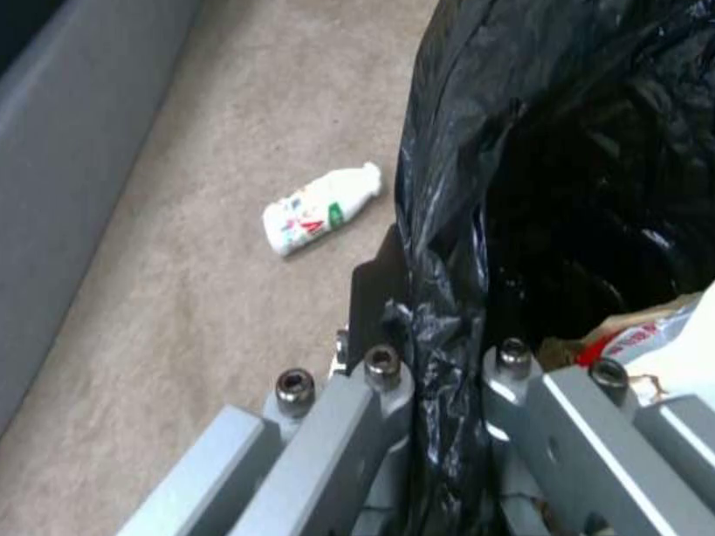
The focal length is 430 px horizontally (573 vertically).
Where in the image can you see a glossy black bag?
[608,117]

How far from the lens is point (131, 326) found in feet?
1.769

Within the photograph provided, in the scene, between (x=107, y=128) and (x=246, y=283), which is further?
(x=107, y=128)

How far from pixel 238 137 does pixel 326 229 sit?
230mm

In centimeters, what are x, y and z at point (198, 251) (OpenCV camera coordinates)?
(-21.2, -1.6, 57.1)

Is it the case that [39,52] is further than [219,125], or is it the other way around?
[219,125]

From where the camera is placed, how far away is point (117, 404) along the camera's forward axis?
1.626 ft

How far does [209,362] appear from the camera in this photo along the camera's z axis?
0.496 meters

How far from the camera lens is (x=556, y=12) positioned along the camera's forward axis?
0.361ft

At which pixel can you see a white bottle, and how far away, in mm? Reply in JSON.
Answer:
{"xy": [320, 209], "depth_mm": 506}

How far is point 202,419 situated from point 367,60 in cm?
46.4

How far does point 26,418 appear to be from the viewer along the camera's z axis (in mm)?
510

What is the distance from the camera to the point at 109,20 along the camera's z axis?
58.3 cm

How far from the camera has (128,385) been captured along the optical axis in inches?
19.84

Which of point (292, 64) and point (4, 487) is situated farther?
point (292, 64)

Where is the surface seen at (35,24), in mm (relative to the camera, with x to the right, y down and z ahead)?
(-377, -214, 493)

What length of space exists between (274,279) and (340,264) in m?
0.084

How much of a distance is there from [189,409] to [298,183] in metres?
0.258

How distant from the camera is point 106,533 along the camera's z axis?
1.429 ft
